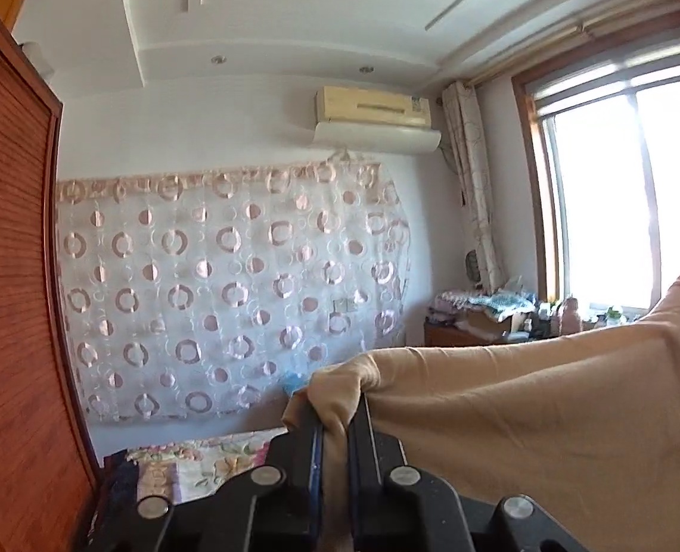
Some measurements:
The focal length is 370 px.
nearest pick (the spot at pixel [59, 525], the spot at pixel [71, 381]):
the spot at pixel [59, 525]
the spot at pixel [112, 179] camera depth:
1.8 m
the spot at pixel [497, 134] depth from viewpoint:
2.2 m
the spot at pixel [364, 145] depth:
2.3 m
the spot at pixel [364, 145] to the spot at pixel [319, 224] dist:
0.6 m
